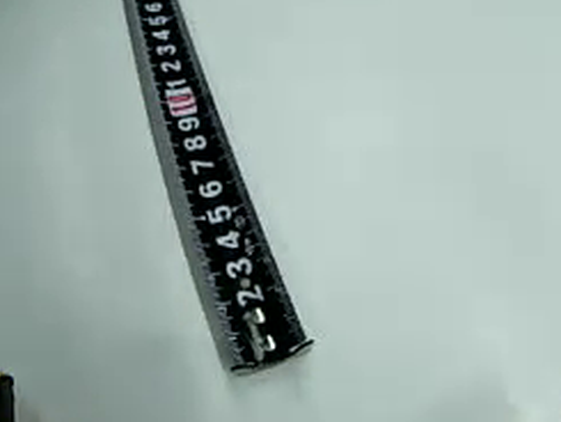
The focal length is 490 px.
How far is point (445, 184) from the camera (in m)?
0.177
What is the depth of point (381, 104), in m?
0.196
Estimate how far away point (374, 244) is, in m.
0.167
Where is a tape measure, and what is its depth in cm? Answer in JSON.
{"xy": [275, 338], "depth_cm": 14.7}
